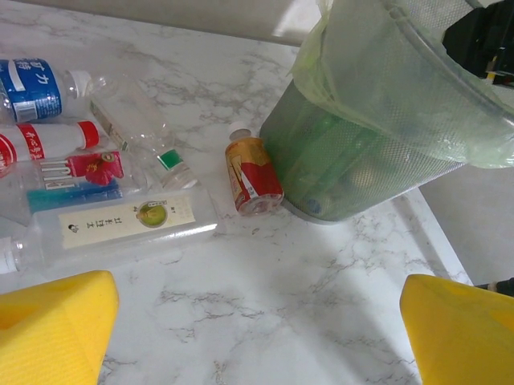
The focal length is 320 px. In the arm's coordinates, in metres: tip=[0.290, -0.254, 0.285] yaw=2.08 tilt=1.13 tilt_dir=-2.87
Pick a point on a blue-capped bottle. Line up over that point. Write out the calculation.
Blue-capped bottle: pixel (36, 91)
Where the gripper would land: (131, 351)
Offset right in the image ≈ -0.154 m
Offset up in the image ≈ 0.230 m
Image right, in the arm's axes = (cos(yaw), sin(yaw)) = (cos(2.08), sin(2.08)) = (-0.487, 0.873)
Image up, in the arm's axes = (-sin(yaw), cos(yaw)) = (-0.873, -0.487)
Move = offset right × image right + offset up × image up = -0.154 × (-0.487, 0.873) + 0.230 × (-0.873, -0.487) = (-0.126, -0.246) m
Target = tip + move = (0.290, -0.254) + (-0.126, -0.246) = (0.164, -0.500) m
Distance to move = √((-0.126)² + (-0.246)²) = 0.276 m
Already lined up (within 0.02 m)? 0.276 ≥ 0.02, so no
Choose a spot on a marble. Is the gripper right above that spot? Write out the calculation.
Marble: pixel (284, 300)
Where the gripper would land: (131, 351)
Offset right in the image ≈ 0.173 m
Offset up in the image ≈ 0.070 m
Image right, in the arm's axes = (cos(yaw), sin(yaw)) = (cos(2.08), sin(2.08)) = (-0.487, 0.873)
Image up, in the arm's axes = (-sin(yaw), cos(yaw)) = (-0.873, -0.487)
Move = offset right × image right + offset up × image up = 0.173 × (-0.487, 0.873) + 0.070 × (-0.873, -0.487) = (-0.145, 0.117) m
Target = tip + move = (0.290, -0.254) + (-0.145, 0.117) = (0.145, -0.137) m
Distance to move = √((-0.145)² + 0.117²) = 0.186 m
Lined up (within 0.02 m)? 0.186 ≥ 0.02, so no
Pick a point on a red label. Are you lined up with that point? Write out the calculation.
Red label: pixel (27, 130)
Where the gripper would land: (131, 351)
Offset right in the image ≈ -0.148 m
Offset up in the image ≈ 0.187 m
Image right, in the arm's axes = (cos(yaw), sin(yaw)) = (cos(2.08), sin(2.08)) = (-0.487, 0.873)
Image up, in the arm's axes = (-sin(yaw), cos(yaw)) = (-0.873, -0.487)
Move = offset right × image right + offset up × image up = -0.148 × (-0.487, 0.873) + 0.187 × (-0.873, -0.487) = (-0.091, -0.220) m
Target = tip + move = (0.290, -0.254) + (-0.091, -0.220) = (0.199, -0.474) m
Distance to move = √((-0.091)² + (-0.220)²) = 0.238 m
Lined up (within 0.02 m)? 0.238 ≥ 0.02, so no
